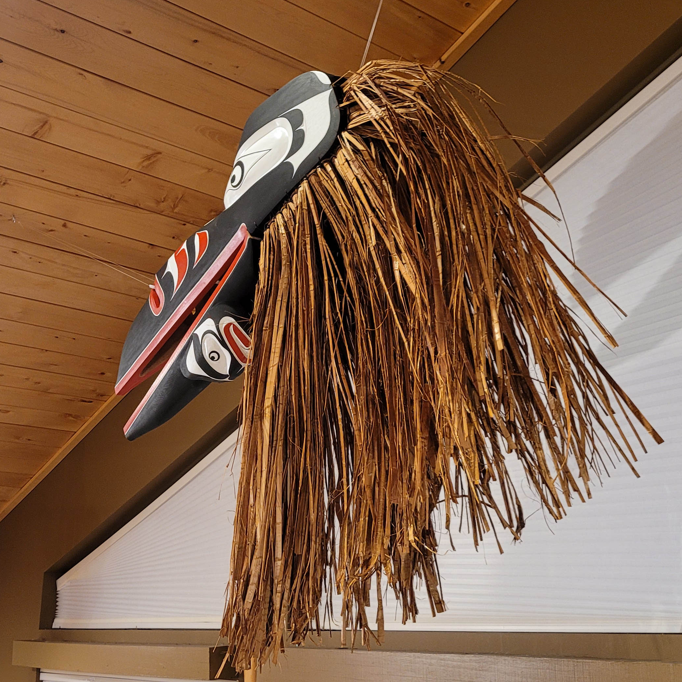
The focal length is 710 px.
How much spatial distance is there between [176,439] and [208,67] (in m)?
1.09

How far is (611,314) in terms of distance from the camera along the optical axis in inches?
51.6

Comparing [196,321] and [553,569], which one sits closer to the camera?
[196,321]

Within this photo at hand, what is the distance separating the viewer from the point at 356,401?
2.24 ft

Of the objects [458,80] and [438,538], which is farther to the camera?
[438,538]

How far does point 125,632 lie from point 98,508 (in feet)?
1.32

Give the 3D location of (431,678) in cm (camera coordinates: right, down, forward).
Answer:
(17, 64, 135)

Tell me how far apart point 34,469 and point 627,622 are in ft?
7.18

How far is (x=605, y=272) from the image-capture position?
1.32 meters

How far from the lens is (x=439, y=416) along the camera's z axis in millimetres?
577

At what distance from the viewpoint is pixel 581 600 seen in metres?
1.22

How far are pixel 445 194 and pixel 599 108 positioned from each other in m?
0.87

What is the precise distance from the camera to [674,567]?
43.9 inches

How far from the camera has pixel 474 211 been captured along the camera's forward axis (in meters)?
0.64

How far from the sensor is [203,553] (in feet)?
6.68

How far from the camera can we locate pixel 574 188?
4.60 ft

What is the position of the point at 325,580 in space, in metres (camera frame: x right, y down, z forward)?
(-0.02, 0.25, 0.73)

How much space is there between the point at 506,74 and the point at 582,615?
105 centimetres

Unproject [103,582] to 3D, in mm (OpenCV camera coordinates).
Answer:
(-802, 815, 2377)

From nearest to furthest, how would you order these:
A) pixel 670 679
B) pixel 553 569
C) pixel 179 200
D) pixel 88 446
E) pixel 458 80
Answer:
pixel 458 80
pixel 670 679
pixel 553 569
pixel 179 200
pixel 88 446

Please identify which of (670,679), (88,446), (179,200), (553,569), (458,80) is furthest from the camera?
(88,446)

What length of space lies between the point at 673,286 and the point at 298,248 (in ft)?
2.53
